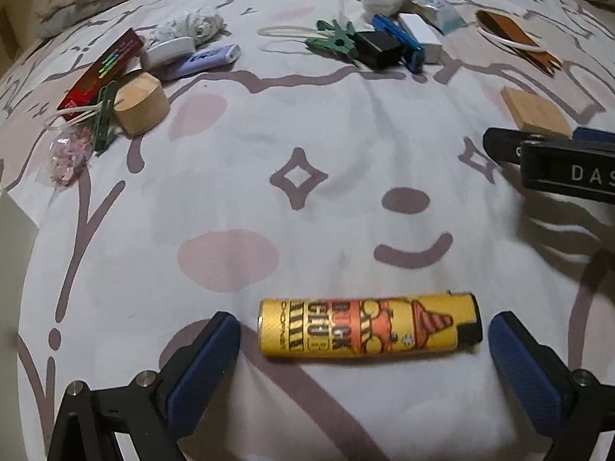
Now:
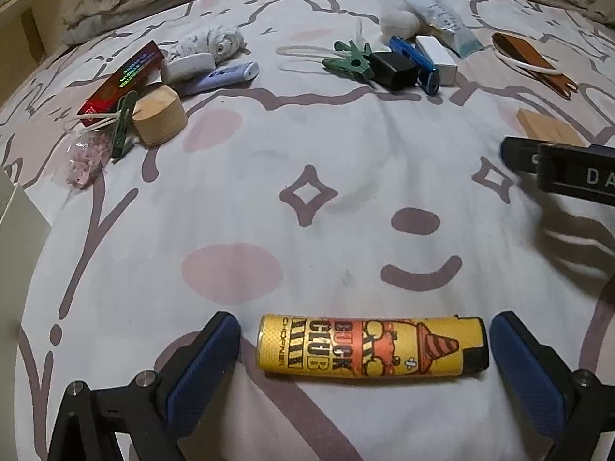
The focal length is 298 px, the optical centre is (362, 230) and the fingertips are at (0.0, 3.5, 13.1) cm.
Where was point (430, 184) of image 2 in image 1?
[418, 164]
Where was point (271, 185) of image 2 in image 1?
[261, 170]
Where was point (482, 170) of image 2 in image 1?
[467, 151]
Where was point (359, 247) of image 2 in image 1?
[352, 228]
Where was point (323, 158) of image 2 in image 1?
[311, 141]
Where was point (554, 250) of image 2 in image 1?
[540, 230]
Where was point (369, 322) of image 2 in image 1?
[365, 301]
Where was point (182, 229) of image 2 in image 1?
[173, 219]
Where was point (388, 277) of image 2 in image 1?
[382, 256]
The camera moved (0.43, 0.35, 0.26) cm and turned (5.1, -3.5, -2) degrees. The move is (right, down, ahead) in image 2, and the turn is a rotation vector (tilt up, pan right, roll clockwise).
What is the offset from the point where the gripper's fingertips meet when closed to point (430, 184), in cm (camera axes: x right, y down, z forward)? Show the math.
Same point in image 1: (418, 164)
Lens distortion: small
Corrected for the turn = (418, 164) rotated by (-5.1, 3.5, 2) degrees = (438, 193)
Shift in y = 193 - 184 = 9 px, too small to triangulate
Depth by eye: about 14.2 cm
Right of the camera = (x - centre x) * depth / focal length = (430 - 362) * 14.2 / 298 = 3.2 cm
Down from the camera = (y - centre y) * depth / focal length = (184 - 230) * 14.2 / 298 = -2.2 cm
From the fingertips = (right, down, depth) - fingertips = (3.2, -2.2, 14.2) - (0.0, 3.5, 13.1) = (3.2, -5.7, 1.1) cm
Is that point where the fingertips would close? no
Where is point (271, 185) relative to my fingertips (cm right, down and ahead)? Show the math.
Same point in image 1: (261, 170)
Lens distortion: too large to triangulate
Depth by eye: about 14.0 cm
Right of the camera: about -4.4 cm
Down from the camera: about -2.2 cm
From the fingertips = (right, down, depth) - fingertips = (-4.4, -2.2, 14.0) - (0.0, 3.5, 13.1) = (-4.4, -5.7, 0.9) cm
Is that point where the fingertips would close? no
